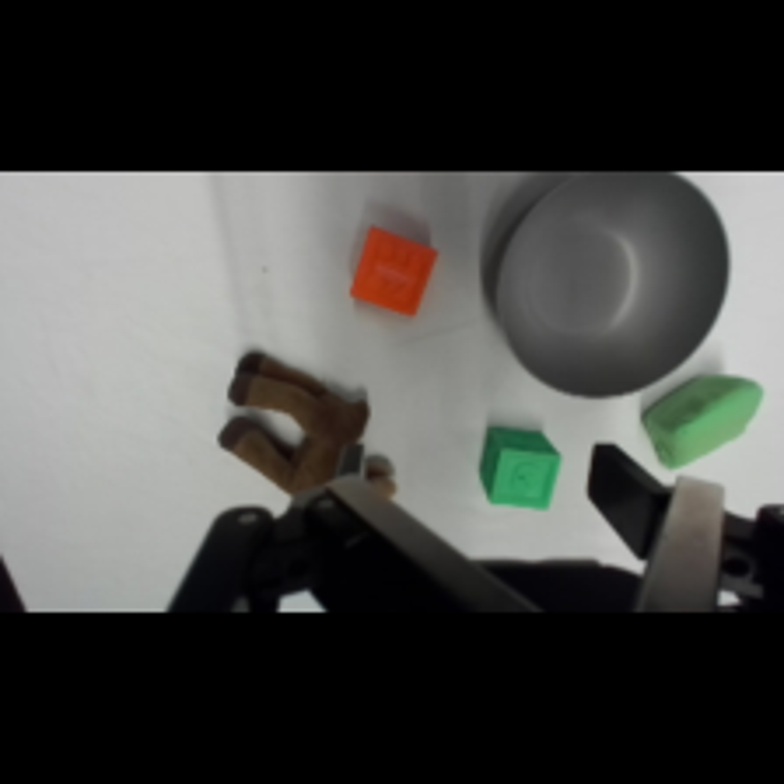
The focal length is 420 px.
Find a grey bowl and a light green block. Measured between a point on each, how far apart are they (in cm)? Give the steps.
Grey bowl: at (603, 281), depth ≈ 37.8 cm
Light green block: at (705, 418), depth ≈ 35.9 cm
Offset in the image plane ≈ 14.3 cm
Depth offset = 37.8 − 35.9 = 1.9 cm
Total distance = √(offset in the image plane² + depth offset²) = √(14.3² + 1.9²) = 14.4 cm
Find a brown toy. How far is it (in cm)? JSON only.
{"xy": [295, 418], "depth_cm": 36.9}
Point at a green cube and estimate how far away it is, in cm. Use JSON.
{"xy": [519, 467], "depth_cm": 38.3}
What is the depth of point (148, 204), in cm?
36.2
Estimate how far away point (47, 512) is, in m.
0.46
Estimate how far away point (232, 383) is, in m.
0.36
